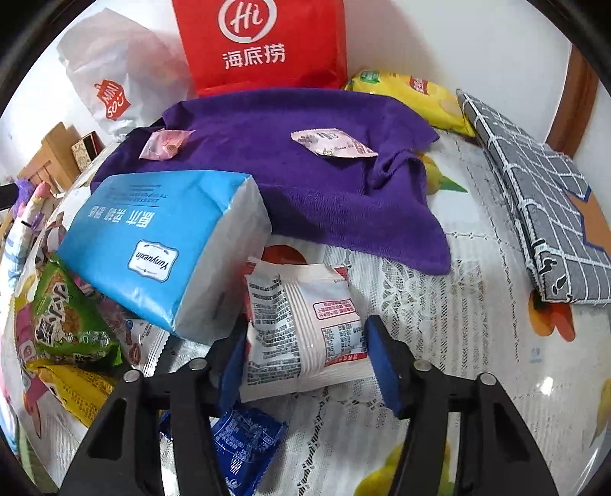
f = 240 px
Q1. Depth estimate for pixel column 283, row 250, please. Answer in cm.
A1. 15.4 centimetres.

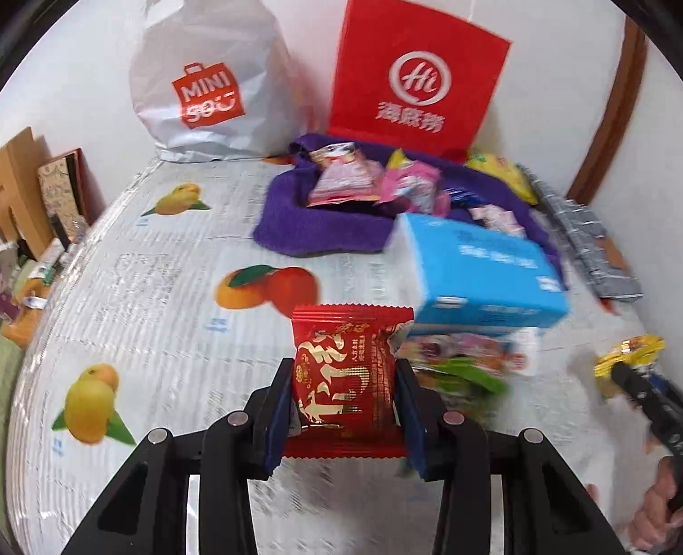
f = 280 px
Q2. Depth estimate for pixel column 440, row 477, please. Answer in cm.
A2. 5.8 centimetres.

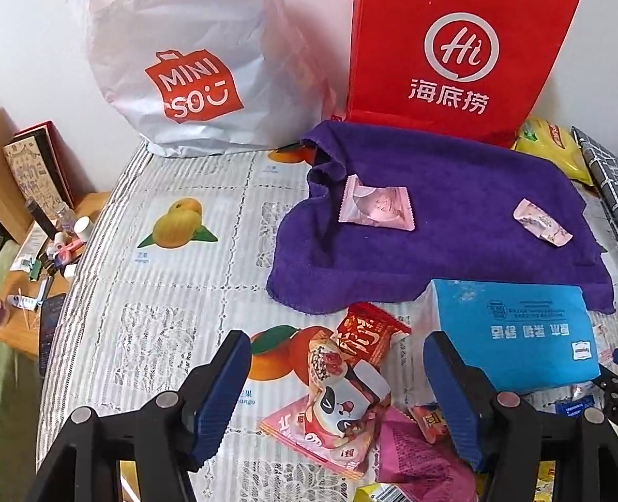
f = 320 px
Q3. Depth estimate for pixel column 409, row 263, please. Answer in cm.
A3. 28.2 centimetres.

